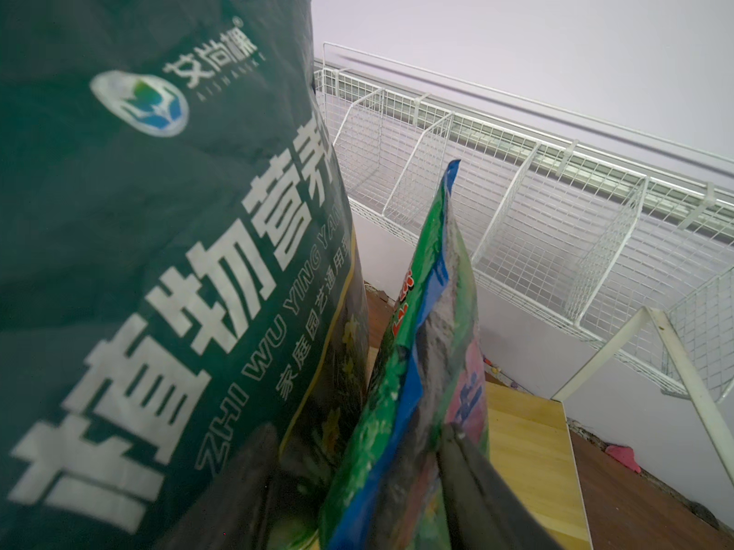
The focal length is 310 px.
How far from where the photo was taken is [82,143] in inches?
2.38

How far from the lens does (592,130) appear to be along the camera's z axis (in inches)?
13.18

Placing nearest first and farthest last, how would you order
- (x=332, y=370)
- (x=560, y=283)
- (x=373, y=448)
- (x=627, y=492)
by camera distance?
(x=373, y=448) < (x=332, y=370) < (x=560, y=283) < (x=627, y=492)

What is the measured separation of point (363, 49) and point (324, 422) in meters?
0.480

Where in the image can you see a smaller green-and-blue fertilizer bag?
[429, 334]

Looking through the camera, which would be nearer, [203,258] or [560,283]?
[203,258]

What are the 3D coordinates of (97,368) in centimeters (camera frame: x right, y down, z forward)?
(-5.6, 1.8, 6.2)

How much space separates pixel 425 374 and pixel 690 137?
0.385m

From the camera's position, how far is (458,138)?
1.385 ft

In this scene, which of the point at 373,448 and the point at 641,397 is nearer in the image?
the point at 373,448

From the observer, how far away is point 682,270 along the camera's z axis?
0.358m

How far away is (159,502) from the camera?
7.2 centimetres

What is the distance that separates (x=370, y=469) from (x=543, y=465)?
0.998 feet

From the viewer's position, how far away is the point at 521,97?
329 mm

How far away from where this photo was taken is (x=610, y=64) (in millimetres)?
304

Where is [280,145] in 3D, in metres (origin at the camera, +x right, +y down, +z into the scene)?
(-0.032, -0.045, 0.111)

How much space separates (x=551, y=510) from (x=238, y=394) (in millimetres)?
308

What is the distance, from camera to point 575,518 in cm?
27.5
